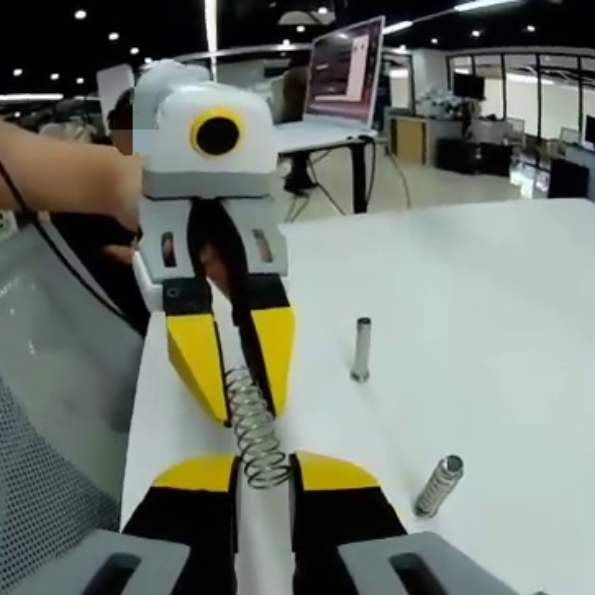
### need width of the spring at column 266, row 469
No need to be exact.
16 mm

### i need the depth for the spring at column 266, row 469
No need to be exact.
118 mm

